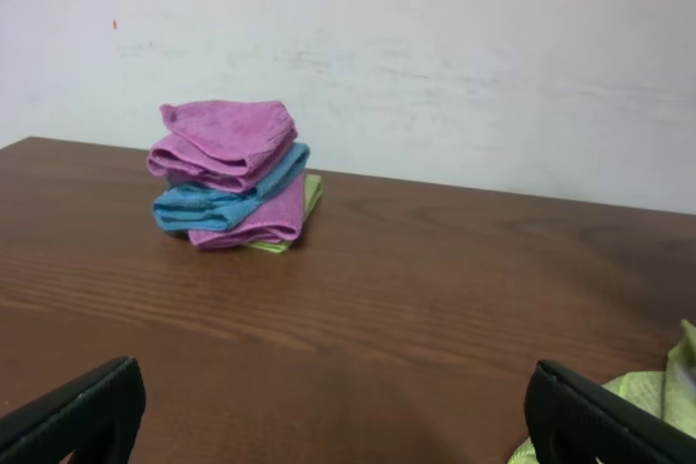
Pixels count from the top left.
Swinging the camera left or right would put the light-blue soft cloth at (192, 206) farther from the centre of view. Which is it? Format: JSON
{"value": "right"}
Is there more horizontal room between the light-blue soft cloth at (192, 206) and the right edge of the photo than between it and the left edge? Format: JSON
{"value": "yes"}
